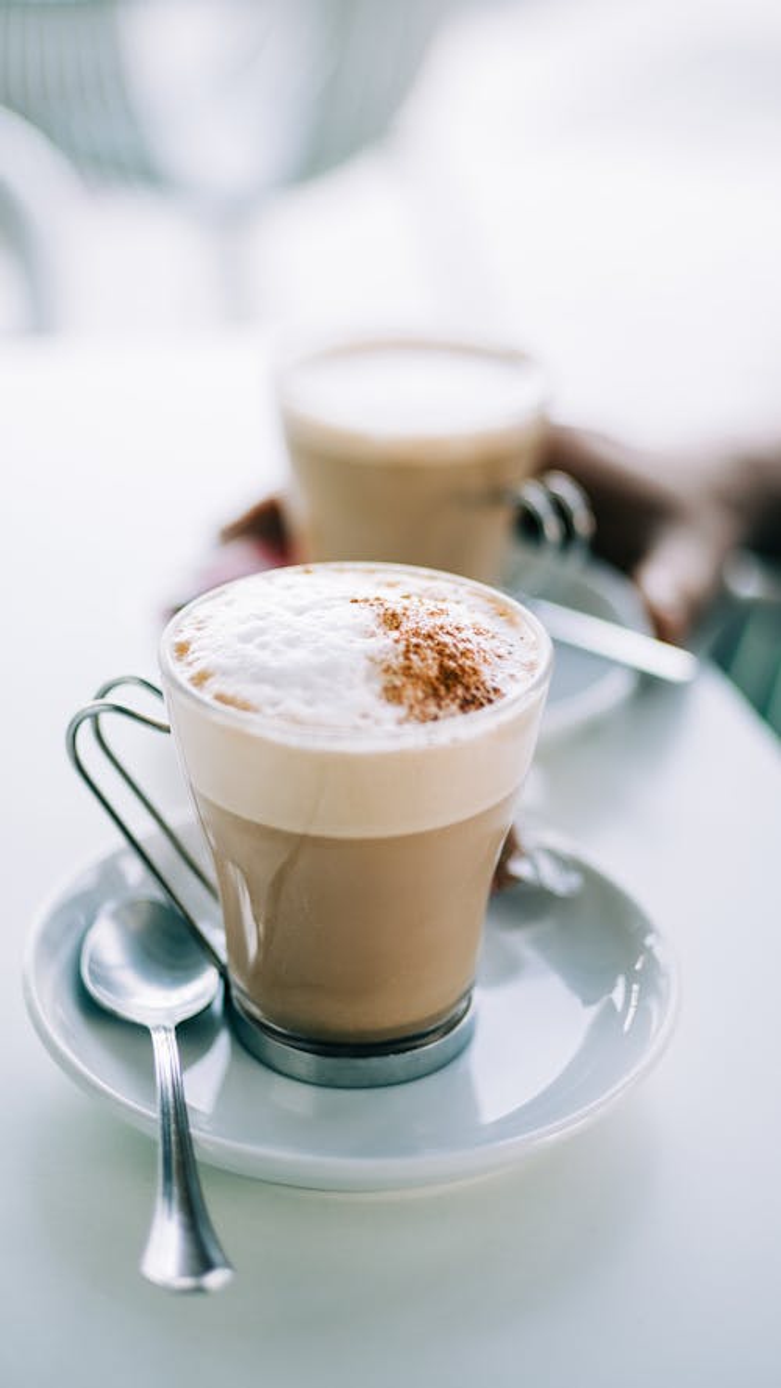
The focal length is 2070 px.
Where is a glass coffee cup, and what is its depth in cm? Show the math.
Position in the image: (356, 798)
Endpoints: (352, 1084), (356, 564)
Size in the image = √((356 − 352)² + (1084 − 564)²) = 520 px
True size ≈ 11.4 cm
Depth = focal length × true size ÷ size in the image = 2070 × 11.4 ÷ 520 = 45.4 cm
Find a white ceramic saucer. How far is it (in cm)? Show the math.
Position in the image: (414, 1129)
Endpoints: (58, 1059), (667, 1035)
Size in the image = √((667 − 58)² + (1059 − 1035)²) = 609 px
True size ≈ 13.3 cm
Depth = focal length × true size ÷ size in the image = 2070 × 13.3 ÷ 609 = 45.2 cm
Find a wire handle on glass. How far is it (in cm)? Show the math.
Position in the image: (135, 787)
Endpoints: (97, 690), (222, 971)
Size in the image = √((222 − 97)² + (971 − 690)²) = 308 px
True size ≈ 6.8 cm
Depth = focal length × true size ÷ size in the image = 2070 × 6.8 ÷ 308 = 45.7 cm
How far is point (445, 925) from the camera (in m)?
0.461
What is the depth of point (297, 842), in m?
0.443
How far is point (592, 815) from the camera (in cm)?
58.3
